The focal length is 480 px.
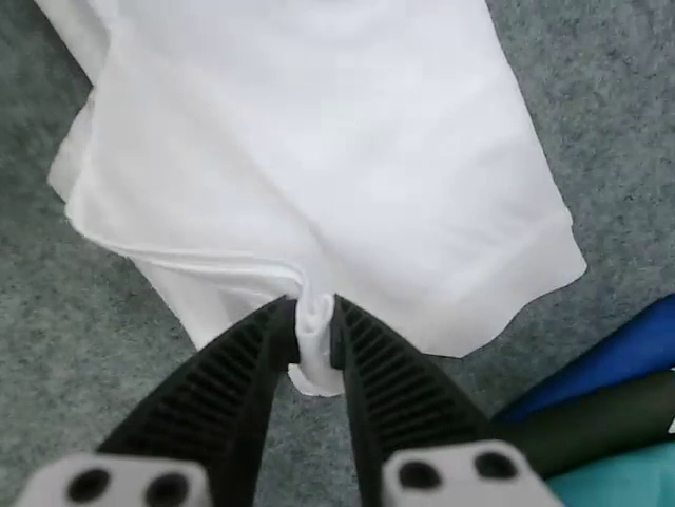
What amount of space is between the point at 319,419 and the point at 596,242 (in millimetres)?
144

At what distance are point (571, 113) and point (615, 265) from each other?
0.238 feet

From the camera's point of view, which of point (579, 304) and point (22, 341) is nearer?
point (22, 341)

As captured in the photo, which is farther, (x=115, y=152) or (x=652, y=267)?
(x=652, y=267)

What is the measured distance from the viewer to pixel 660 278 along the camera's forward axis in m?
0.223

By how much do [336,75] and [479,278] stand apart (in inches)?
3.77

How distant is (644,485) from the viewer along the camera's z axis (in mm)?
171

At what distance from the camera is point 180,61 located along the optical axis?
15.9cm

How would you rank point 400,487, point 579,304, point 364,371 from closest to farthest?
point 400,487
point 364,371
point 579,304

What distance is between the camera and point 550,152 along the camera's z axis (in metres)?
0.198

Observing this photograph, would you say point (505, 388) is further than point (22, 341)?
Yes

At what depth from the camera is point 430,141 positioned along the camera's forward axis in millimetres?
180

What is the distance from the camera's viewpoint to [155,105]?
160 mm

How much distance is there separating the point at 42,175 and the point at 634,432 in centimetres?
24.1

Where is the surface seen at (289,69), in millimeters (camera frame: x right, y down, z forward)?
(-15, -61, 166)

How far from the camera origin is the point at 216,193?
165mm

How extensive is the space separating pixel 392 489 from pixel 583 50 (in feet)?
0.618

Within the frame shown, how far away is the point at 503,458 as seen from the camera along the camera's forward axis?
7.7 cm

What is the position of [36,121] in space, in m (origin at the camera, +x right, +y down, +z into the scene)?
(-0.099, -0.042, 0.161)

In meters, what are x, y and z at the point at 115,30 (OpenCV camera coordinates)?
(-0.068, -0.068, 0.152)

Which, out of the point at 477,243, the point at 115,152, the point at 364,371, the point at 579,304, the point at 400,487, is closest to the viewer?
the point at 400,487

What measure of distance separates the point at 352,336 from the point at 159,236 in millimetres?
83

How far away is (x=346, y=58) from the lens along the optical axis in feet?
0.555
